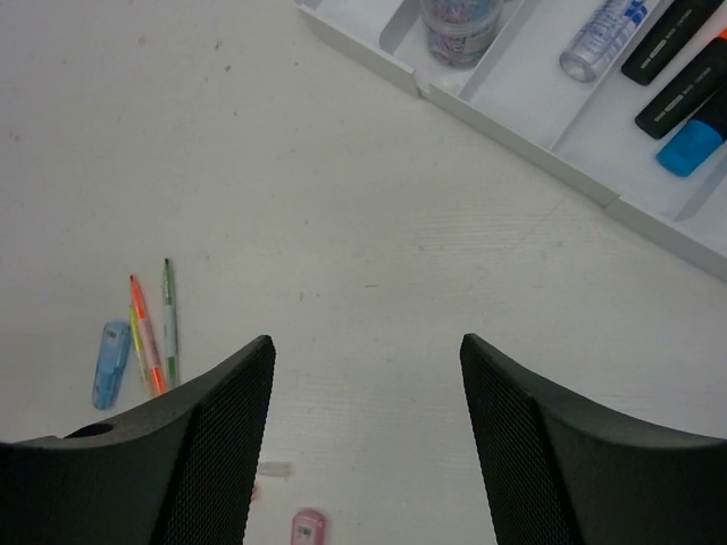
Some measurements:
Does the spot at (635, 316) fall at a range of less than 20 cm from the camera? True or false?
False.

Guess how far the white tray seen at (517, 135) is from the lens. (Unit: centimeters)
Close to 32 cm.

How far from the white tray seen at (517, 135) is the counter seen at (342, 170)? (Unit: centimeters)
I get 15 cm.

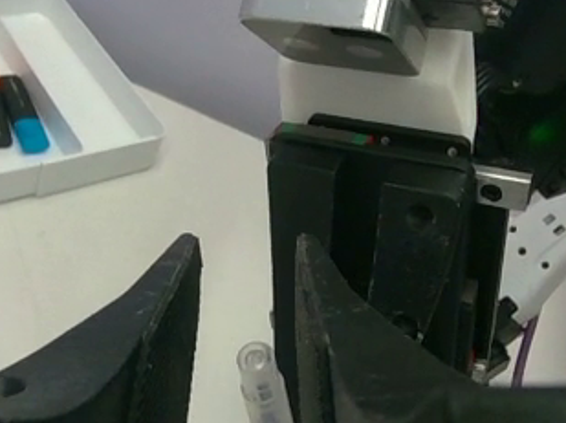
Does the white divided tray seen at (107, 119) fall at a range of less than 100 cm from the camera? True or false?
True.

Guess how far the spot at (220, 321) is from the lens. (Unit: centimeters)
Close to 62 cm.

How far from the white divided tray seen at (107, 119) is the spot at (447, 167)? (Unit: centimeters)
I get 60 cm.

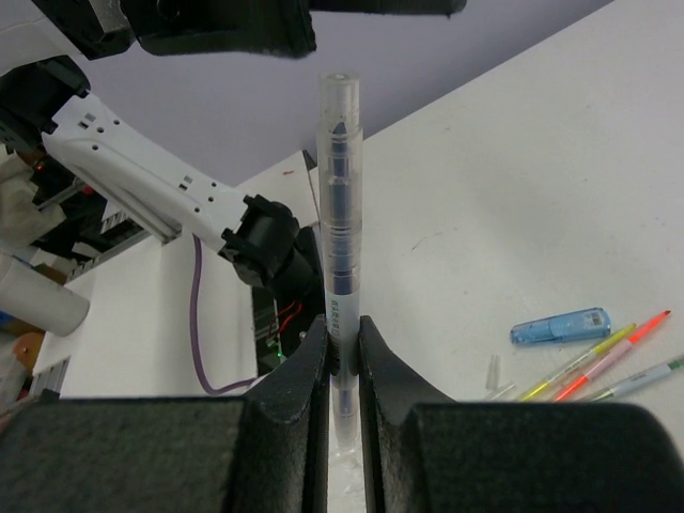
Does the spot at (166, 192) fall at a range of less than 90 cm from the camera? True or false?
True.

Guess how far the spot at (219, 226) is from the lens. (Unit: centimeters)
Close to 43 cm.

How far from the spot at (581, 357) is the blue capsule seen at (559, 326)? (Unit: centimeters)
I get 3 cm.

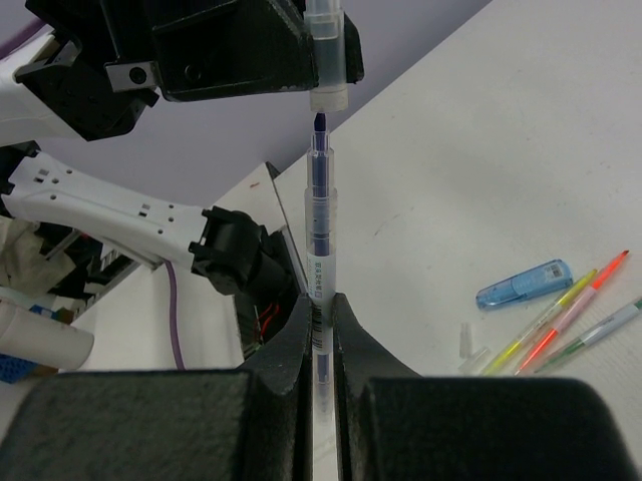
Does the uncapped blue-tipped pen seen at (319, 210) fall at a range of less than 7.4 cm from the camera? True or false?
False.

Guess how far the spot at (489, 423) is from the lens. (Unit: centimeters)
Close to 3 cm.

How far from the spot at (561, 263) is the uncapped blue-tipped pen seen at (319, 210)? (Unit: centimeters)
I get 32 cm.

